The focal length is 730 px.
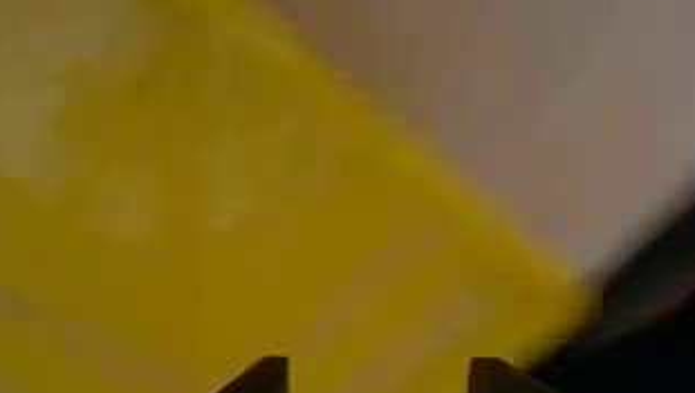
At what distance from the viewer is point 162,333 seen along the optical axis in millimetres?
215

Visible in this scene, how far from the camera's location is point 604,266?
9.50 inches

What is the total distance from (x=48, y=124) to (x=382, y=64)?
84mm

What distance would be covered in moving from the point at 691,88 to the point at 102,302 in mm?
180

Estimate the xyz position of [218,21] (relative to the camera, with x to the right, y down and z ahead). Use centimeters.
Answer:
(-3.0, -4.1, 17.4)

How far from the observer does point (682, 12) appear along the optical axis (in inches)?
8.05

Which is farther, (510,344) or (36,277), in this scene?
(510,344)

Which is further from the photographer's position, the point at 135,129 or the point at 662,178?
the point at 662,178

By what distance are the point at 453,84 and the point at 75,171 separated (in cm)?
10.1

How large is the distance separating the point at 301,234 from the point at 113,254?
0.173ft

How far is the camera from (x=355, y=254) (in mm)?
216

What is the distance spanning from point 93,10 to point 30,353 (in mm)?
104

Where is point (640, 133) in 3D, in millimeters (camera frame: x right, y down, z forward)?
(86, -18, 219)

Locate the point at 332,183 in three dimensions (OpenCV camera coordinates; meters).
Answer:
(-0.004, -0.003, 0.203)

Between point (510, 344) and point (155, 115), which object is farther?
point (510, 344)

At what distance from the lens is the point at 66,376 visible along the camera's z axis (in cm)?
21.4

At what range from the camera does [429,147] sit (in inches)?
8.06

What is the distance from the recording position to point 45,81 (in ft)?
0.560

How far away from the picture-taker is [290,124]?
19.1cm

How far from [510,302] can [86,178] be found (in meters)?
0.138

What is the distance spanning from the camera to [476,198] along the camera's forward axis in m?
0.217
